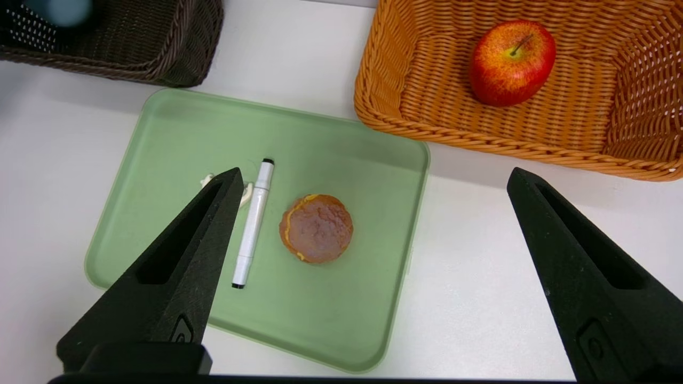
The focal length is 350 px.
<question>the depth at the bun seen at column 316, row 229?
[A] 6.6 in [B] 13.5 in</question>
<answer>B</answer>
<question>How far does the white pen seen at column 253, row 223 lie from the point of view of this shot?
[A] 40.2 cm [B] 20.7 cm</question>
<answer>A</answer>
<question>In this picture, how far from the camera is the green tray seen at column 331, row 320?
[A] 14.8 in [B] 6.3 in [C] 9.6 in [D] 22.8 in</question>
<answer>A</answer>
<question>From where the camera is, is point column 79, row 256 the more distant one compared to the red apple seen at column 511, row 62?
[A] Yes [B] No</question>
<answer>A</answer>
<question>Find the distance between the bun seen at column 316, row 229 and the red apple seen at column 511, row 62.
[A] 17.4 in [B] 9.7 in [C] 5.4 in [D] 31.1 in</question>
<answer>B</answer>
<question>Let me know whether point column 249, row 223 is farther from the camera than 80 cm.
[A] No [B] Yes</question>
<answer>A</answer>
